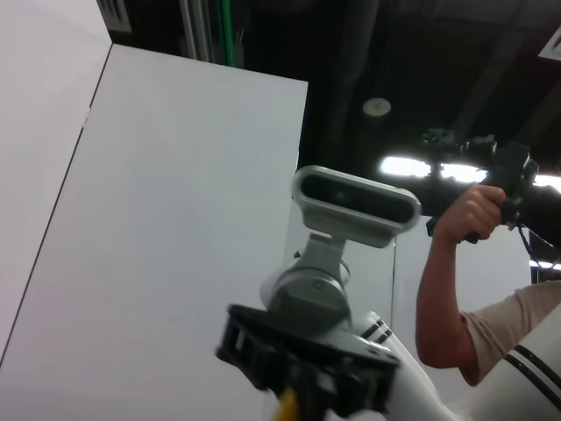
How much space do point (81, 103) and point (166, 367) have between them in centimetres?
48.2

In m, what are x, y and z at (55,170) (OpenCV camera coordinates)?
(-0.358, -0.070, 0.880)

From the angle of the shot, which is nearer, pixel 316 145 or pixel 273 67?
pixel 273 67

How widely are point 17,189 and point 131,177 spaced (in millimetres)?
204

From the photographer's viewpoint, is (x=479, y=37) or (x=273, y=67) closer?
(x=479, y=37)

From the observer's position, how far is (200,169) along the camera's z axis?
0.962 m

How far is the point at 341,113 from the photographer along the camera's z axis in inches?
157.53

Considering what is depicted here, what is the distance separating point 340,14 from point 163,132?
2382 millimetres

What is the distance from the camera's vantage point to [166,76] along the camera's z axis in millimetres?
1036

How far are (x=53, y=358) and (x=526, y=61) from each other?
3191 millimetres

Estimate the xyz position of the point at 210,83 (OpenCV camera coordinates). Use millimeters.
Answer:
(-125, -252, 1043)

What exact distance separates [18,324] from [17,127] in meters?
0.294

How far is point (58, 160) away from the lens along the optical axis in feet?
2.907

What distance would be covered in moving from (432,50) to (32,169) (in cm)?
293.2

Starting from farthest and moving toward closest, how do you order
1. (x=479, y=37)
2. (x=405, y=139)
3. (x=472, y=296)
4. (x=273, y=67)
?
(x=405, y=139), (x=273, y=67), (x=479, y=37), (x=472, y=296)

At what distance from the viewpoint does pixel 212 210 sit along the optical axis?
931mm

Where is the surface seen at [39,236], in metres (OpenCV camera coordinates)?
(-0.372, 0.037, 0.854)

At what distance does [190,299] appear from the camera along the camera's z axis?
86.1cm

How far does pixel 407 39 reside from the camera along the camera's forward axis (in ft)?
10.488

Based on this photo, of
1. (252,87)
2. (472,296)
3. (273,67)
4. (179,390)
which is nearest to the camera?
(179,390)

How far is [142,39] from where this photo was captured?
3.164 metres

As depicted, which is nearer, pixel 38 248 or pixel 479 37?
pixel 38 248

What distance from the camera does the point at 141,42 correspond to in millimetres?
3189
